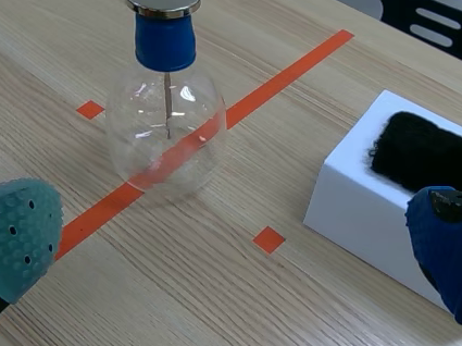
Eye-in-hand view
Query: 2 cm wide hole, the blue stopper at pixel 165,42 pass or not
(Y/N)
Result: N
Query: Calculate the distance from the blue stopper at pixel 165,42 to the small white holder at pixel 357,209. [centimetres]
Result: 17.0
Query: Please tell me the depth of the blue stopper at pixel 165,42 as seen from the camera. [centimetres]
Result: 26.8
